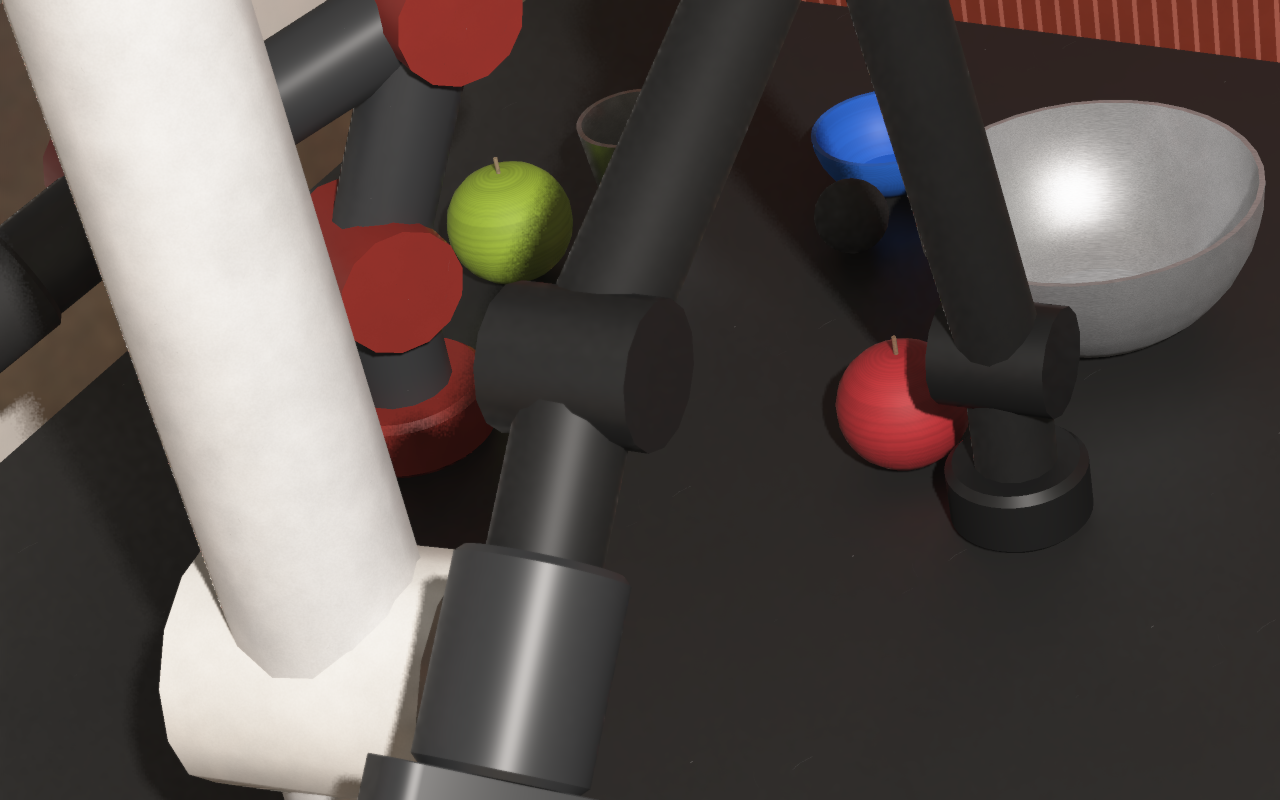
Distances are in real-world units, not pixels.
(1) Next, the distance between pixel x=511, y=73 and pixel x=809, y=241. Tell me briefly.
Solution: The distance from pixel x=511, y=73 to pixel x=809, y=241 is 1 ft.
(2) Say which is more distant from the camera: pixel x=1048, y=275 or pixel x=186, y=672. Use a full sentence.
Solution: Between pixel x=1048, y=275 and pixel x=186, y=672, the greater distance from the camera belongs to pixel x=1048, y=275.
(3) Tell me which of the bowl at x=1128, y=214 and pixel x=511, y=73 is more distant from the lens. Use a full sentence.
Solution: Checking the bowl at x=1128, y=214 against pixel x=511, y=73, the farther from the camera turns out to be pixel x=511, y=73.
(4) Camera-to-pixel x=1180, y=85 range? Use a full sentence.
Solution: The estimated depth of pixel x=1180, y=85 from the camera is 6 ft.
